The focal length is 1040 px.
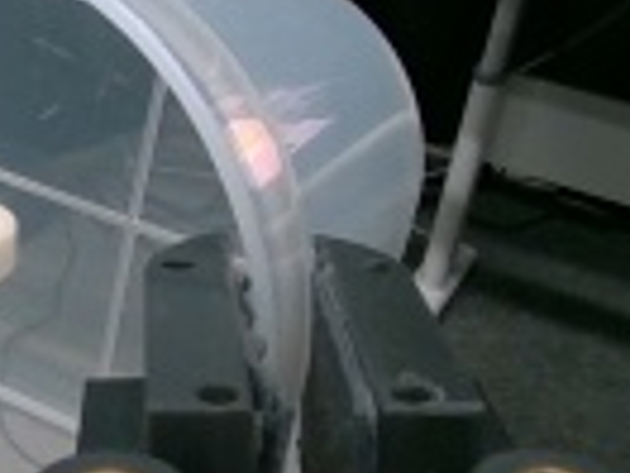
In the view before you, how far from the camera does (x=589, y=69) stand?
162.6cm

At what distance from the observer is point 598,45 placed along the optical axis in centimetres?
164.4

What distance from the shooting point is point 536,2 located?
1.61 metres

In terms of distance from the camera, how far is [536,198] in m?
1.96

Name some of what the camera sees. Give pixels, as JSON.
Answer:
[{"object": "lid", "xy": [226, 107]}]

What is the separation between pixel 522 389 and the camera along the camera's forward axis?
1519mm

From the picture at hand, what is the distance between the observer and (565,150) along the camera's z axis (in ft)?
4.97

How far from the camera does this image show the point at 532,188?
1976 millimetres

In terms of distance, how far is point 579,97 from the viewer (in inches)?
58.70
